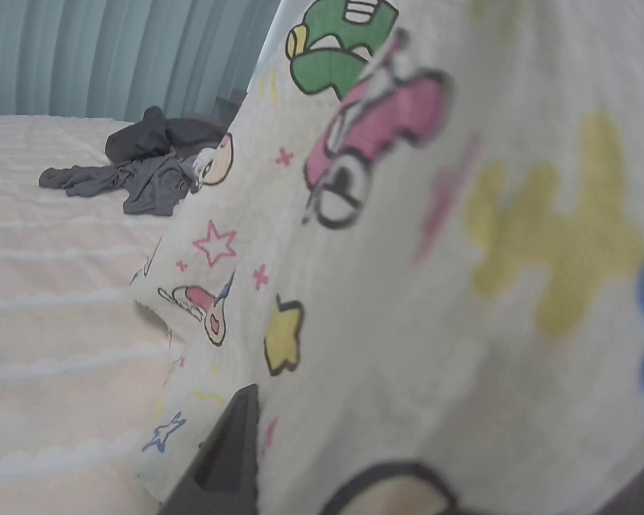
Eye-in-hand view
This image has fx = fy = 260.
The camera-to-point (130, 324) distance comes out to 194 millimetres.
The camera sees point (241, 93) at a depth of 1365 millimetres.
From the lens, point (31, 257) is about 171 millimetres away.
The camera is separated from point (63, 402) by 109 millimetres.
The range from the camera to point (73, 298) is 175 millimetres.
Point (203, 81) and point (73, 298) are 1573 millimetres apart.
